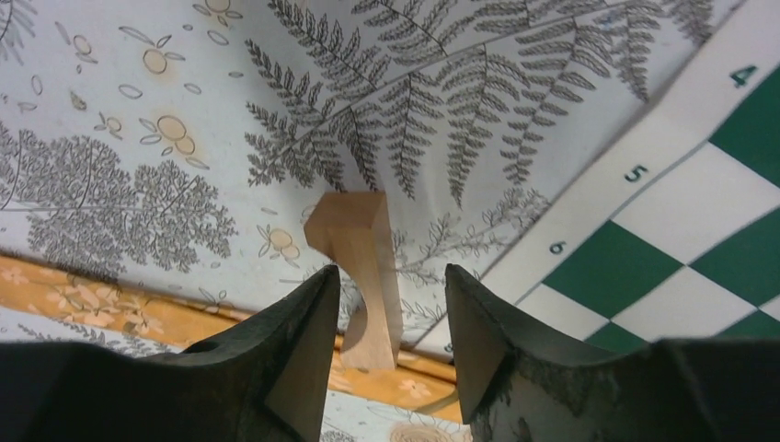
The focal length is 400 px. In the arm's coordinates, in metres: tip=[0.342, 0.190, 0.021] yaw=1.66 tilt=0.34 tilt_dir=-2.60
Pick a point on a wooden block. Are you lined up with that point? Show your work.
Wooden block: pixel (348, 225)
Spot straight below the gripper: (393, 267)
Error right in the picture ≈ -0.014 m
Error up in the picture ≈ 0.022 m
Picture right, in the arm's axes = (cos(yaw), sin(yaw)) = (cos(1.66), sin(1.66)) = (-0.089, 0.996)
Picture up, in the arm's axes = (-sin(yaw), cos(yaw)) = (-0.996, -0.089)
Move = error right * picture right + error up * picture up = -0.014 * (-0.089, 0.996) + 0.022 * (-0.996, -0.089) = (-0.021, -0.016) m
New position = tip + move = (0.342, 0.190) + (-0.021, -0.016) = (0.321, 0.174) m
Length of the move = sqrt((-0.021)^2 + (-0.016)^2) = 0.026 m
Lined up (within 0.02 m)? 0.026 >= 0.02, so no
